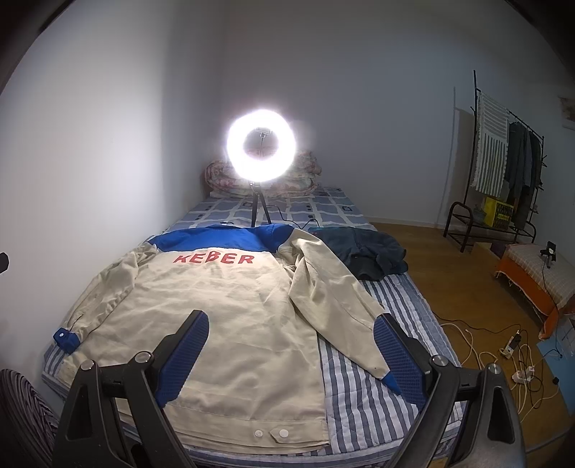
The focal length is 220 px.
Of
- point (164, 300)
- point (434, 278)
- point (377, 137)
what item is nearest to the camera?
point (164, 300)

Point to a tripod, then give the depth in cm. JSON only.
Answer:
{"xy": [261, 144], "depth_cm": 104.7}

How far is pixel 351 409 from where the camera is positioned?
28.8 centimetres

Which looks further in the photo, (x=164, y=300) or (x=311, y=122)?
(x=311, y=122)

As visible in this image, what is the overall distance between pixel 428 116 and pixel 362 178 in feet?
3.356

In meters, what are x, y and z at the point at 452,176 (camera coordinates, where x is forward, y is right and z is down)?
(1.793, 1.763, -0.766)

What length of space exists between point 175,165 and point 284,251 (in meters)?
0.830

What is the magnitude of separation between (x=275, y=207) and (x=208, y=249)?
640 millimetres

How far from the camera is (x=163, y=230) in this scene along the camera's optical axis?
3.330 feet

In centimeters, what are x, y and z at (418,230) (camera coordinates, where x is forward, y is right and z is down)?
(197.1, 133.0, -17.6)

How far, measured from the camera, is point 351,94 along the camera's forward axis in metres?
1.537

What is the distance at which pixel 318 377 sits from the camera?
0.351 metres

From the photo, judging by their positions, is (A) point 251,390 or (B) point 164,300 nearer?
(A) point 251,390

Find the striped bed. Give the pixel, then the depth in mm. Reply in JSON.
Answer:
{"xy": [363, 396], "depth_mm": 309}

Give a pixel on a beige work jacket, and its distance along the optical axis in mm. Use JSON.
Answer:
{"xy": [223, 317], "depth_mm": 456}

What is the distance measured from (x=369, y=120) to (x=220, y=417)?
2.145 meters

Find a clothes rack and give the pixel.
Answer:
(503, 162)

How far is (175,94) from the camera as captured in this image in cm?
86.7

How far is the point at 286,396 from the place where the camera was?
1.016 feet

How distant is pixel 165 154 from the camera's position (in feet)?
3.065

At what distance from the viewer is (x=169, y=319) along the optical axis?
0.442 meters

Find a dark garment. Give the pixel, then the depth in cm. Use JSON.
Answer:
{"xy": [363, 252], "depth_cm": 67.4}
